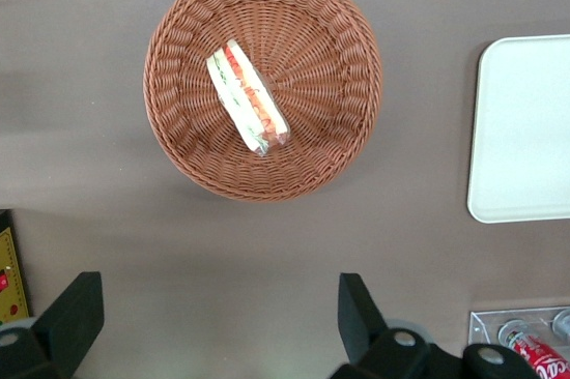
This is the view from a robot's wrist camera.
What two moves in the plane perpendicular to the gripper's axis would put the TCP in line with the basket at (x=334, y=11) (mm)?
Right: 112 mm, up: 164 mm.
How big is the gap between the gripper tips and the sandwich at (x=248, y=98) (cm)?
About 31.4 cm.
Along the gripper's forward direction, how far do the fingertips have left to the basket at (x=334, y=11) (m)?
About 0.355 m.
